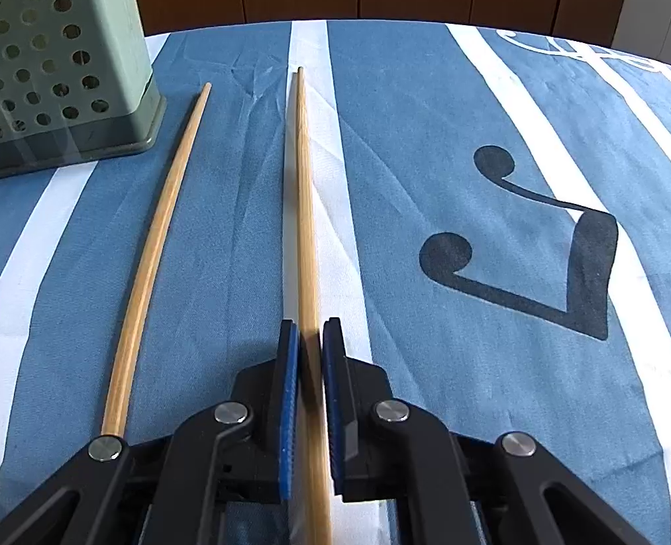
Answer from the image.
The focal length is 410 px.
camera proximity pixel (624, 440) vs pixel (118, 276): pixel (624, 440)
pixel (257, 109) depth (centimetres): 21.2
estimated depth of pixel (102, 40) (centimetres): 13.7
